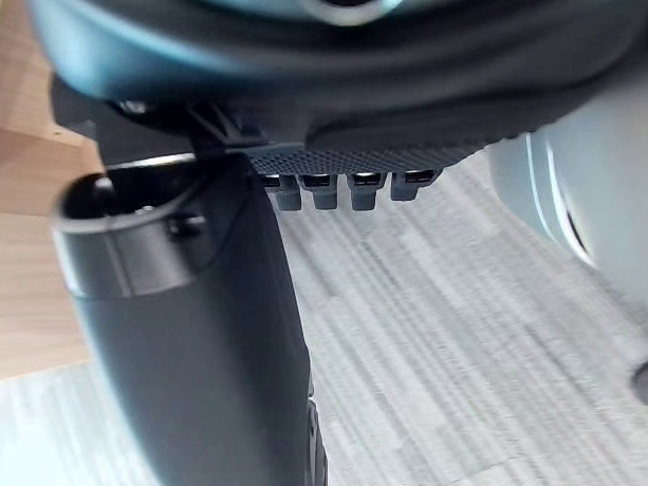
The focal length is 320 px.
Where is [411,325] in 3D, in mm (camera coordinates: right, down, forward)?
(177, 168, 637)

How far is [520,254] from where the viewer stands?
1.778 feet

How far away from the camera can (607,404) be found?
1.551 feet

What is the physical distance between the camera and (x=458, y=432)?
585mm

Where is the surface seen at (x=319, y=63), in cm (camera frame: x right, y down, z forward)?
(-0.1, -2.4, 4.3)

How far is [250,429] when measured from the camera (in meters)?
0.059

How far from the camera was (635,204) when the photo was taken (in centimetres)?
6.4

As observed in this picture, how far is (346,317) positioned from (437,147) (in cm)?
67.5

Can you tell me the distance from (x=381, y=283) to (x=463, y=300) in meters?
0.164

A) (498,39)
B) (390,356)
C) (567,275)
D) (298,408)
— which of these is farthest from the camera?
(390,356)

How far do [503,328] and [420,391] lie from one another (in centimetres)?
20.5

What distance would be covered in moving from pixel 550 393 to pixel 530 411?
46 millimetres

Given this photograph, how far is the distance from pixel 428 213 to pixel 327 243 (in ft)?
0.781

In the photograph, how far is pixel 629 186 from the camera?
0.064 meters

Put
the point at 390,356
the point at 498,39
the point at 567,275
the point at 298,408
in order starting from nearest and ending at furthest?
the point at 498,39
the point at 298,408
the point at 567,275
the point at 390,356

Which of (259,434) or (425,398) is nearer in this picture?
(259,434)

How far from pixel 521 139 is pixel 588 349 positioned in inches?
22.57

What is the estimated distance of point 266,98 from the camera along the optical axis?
49mm

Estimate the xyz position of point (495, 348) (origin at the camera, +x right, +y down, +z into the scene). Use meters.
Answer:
(0.304, 0.187, 0.557)

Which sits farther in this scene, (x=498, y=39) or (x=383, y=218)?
(x=383, y=218)

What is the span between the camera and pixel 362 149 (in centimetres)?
6.6

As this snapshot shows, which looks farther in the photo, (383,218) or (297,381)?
(383,218)

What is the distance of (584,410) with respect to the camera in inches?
19.17
